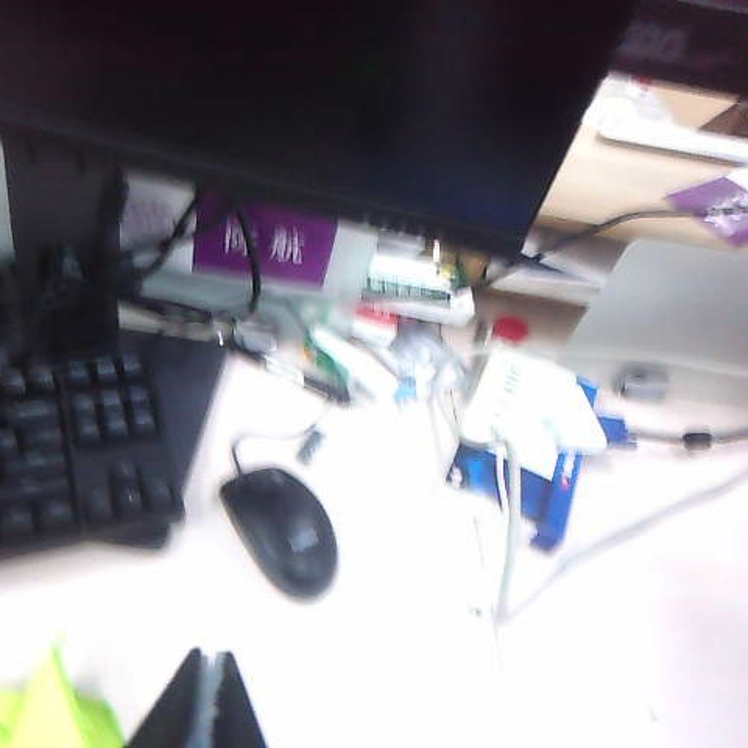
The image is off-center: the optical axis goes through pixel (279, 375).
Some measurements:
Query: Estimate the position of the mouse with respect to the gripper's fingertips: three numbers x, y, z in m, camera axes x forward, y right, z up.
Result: 0.387, 0.011, -0.068
